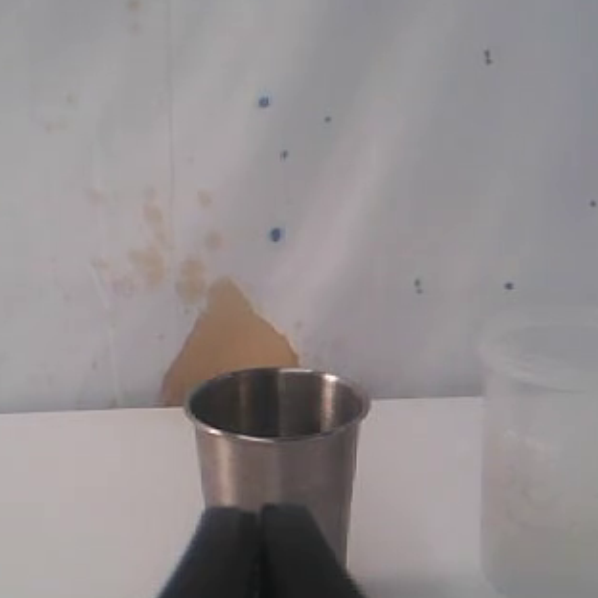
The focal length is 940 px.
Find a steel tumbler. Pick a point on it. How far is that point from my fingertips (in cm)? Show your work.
Where the fingertips would meet: pixel (253, 558), depth ~ 12.0 cm
Steel tumbler: pixel (280, 445), depth ~ 40.1 cm
Forward = object depth - fingertip depth = 40.1 - 12.0 = 28.1 cm
Right of the fingertips ~ 1.6 cm
Down from the fingertips ~ 2.7 cm
Straight-line distance = sqrt(forward**2 + right**2 + down**2) = sqrt(28.1**2 + 1.6**2 + 2.7**2) = 28.3 cm
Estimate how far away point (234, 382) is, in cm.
48.2
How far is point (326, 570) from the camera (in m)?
0.097
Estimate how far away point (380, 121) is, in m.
0.686
